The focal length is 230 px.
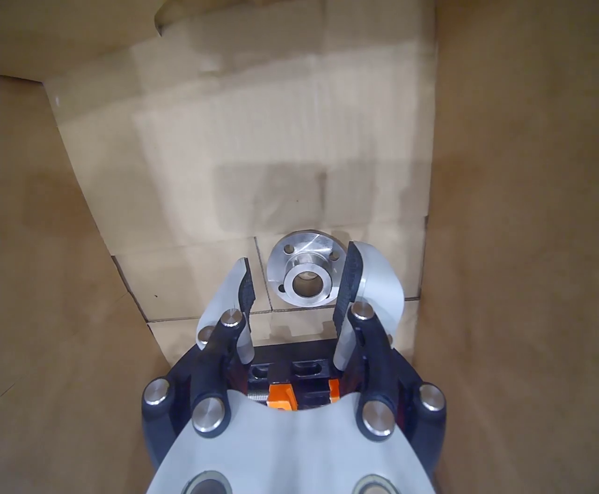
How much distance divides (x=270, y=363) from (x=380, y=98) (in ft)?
0.64

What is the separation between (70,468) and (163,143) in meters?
0.20

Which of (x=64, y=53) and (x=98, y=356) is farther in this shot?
(x=98, y=356)

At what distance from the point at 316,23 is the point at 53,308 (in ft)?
0.69

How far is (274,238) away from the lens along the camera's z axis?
0.15m

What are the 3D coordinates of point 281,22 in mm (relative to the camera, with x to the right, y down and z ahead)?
(-6, -114, 103)

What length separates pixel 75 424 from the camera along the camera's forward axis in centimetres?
12.8

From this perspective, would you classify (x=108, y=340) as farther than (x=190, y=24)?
Yes

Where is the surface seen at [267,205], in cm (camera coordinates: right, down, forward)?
(-1.7, -2.9, 14.4)

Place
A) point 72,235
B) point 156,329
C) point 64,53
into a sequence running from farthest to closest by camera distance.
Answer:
point 156,329 > point 72,235 > point 64,53

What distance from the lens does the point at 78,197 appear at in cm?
14.3

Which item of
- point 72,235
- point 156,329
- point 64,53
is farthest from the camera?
point 156,329

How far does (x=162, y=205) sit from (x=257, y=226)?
6.3cm

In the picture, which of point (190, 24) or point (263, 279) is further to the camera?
point (263, 279)

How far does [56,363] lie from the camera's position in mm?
123

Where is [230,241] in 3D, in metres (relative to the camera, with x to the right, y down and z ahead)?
(-0.043, -0.007, 0.155)

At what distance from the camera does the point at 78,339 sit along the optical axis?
0.14 meters

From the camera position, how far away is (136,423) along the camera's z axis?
170 millimetres

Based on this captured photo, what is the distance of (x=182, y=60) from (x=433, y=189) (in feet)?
0.52

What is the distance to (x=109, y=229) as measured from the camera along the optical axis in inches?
6.12

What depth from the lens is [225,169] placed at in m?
0.13

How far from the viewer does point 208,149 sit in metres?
0.13

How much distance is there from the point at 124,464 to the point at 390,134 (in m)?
0.28
